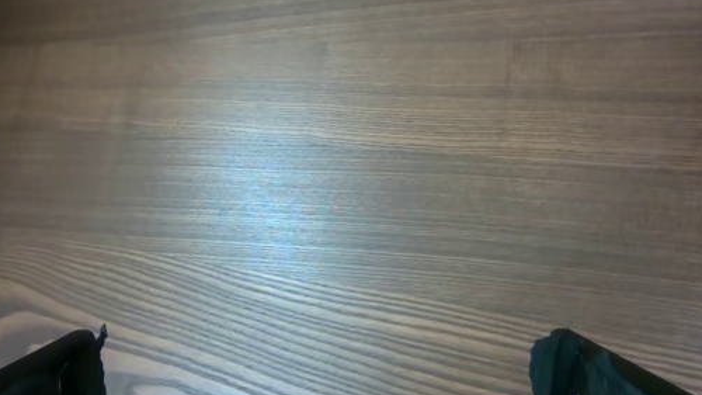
the spot at pixel column 369, row 255 depth (from camera) ... 15.0 in
3D dist the spot at pixel column 521, row 391 to the spot at pixel column 479, row 364 ... 1.3 in
sensor-to-spot at pixel column 153, row 222 distance ... 17.1 in
distance the spot at pixel column 204, row 132 to the spot at pixel column 153, row 222 ... 4.0 in
distance camera to the spot at pixel column 204, row 132 ... 17.4 in
